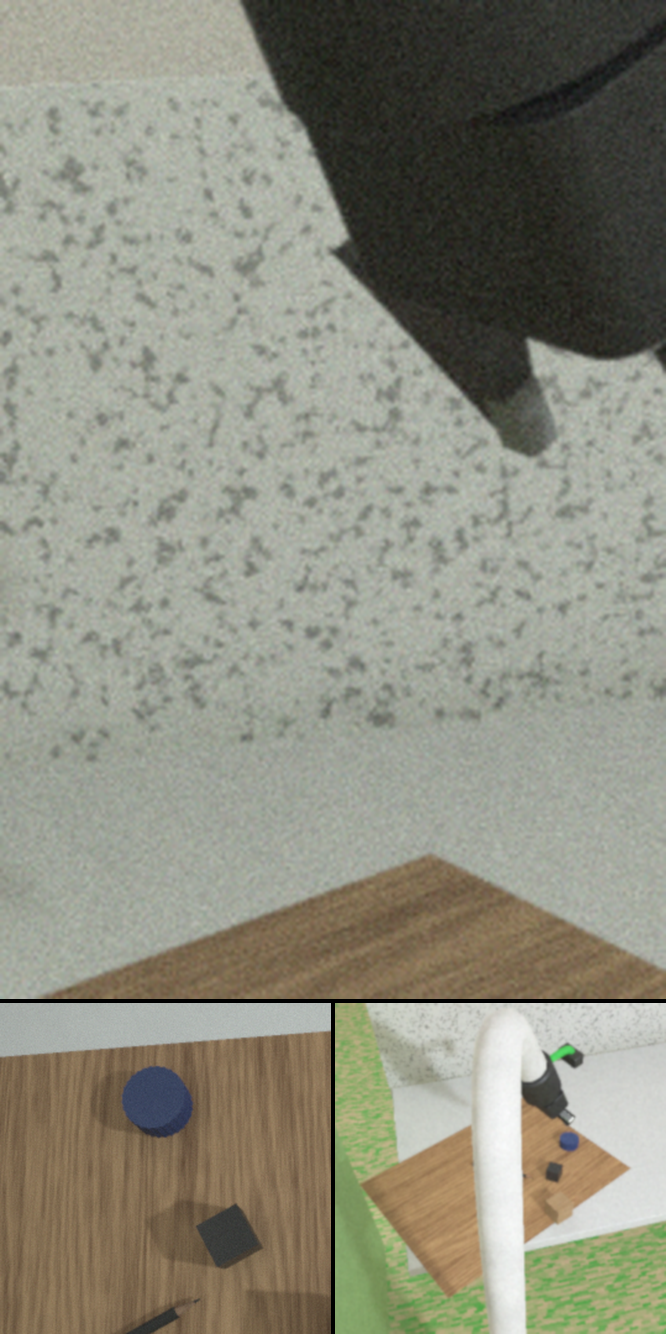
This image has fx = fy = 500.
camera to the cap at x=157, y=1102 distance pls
40.9 cm
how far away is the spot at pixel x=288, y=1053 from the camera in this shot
41.3 cm
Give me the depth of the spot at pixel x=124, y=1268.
41.1 cm
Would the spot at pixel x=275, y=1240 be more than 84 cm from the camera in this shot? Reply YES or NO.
NO
